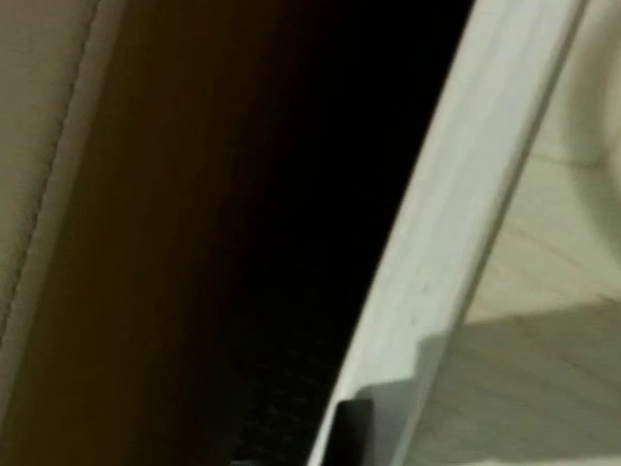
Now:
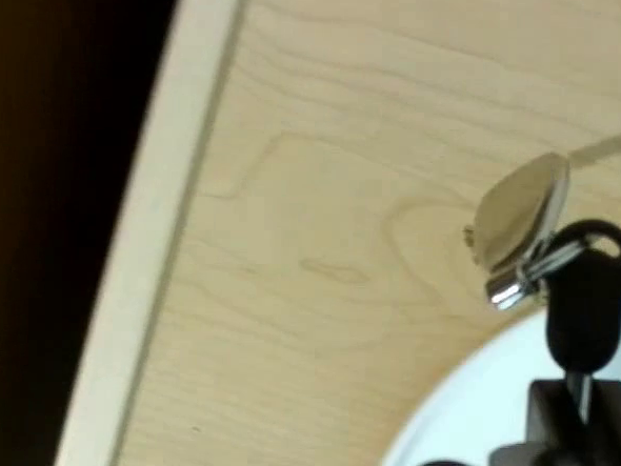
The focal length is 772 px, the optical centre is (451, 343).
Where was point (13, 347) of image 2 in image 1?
[210, 337]
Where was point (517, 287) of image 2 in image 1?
moved
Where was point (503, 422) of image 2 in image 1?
out of view
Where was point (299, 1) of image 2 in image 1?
out of view
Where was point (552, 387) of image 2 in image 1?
on the gripper
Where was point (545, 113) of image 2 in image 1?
out of view
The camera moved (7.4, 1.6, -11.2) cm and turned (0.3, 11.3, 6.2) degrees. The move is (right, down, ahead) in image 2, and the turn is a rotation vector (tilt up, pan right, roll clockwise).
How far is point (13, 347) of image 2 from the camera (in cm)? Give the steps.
Same point in image 1: (210, 337)
Lens distortion: small
Corrected for the turn = (210, 337) rotated by (-0.3, -11.3, -6.2) degrees = (31, 378)
Parallax in y = 378 − 347 = 31 px
Pixels from centre = 378 − 343 = 35 px
Depth = (focal length × move down − pixels from centre × move ahead) / parallax = (772 × 1.6 − 35 × (-11.2)) / 31 = (1235.2 − (-392)) / 31 = 1627.2 / 31 = 52.5 cm
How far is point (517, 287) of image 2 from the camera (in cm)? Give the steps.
Same point in image 1: it moved, so can't triangulate
Depth ≈ 15.6 cm
